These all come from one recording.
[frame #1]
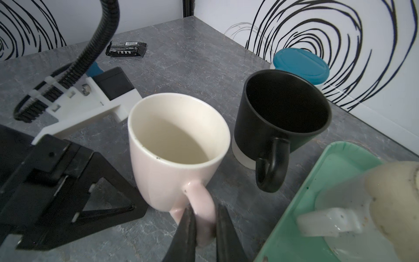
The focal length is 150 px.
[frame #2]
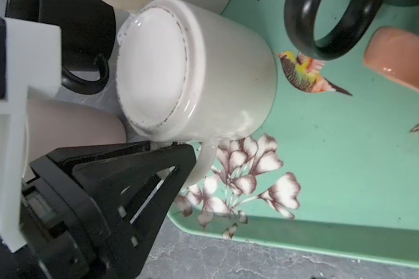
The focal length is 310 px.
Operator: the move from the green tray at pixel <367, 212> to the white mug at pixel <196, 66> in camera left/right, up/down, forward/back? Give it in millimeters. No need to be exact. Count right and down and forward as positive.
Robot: -100, -79, -14
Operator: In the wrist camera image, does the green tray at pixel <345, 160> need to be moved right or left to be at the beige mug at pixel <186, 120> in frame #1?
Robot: left
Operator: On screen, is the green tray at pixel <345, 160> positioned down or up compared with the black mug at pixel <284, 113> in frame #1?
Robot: down
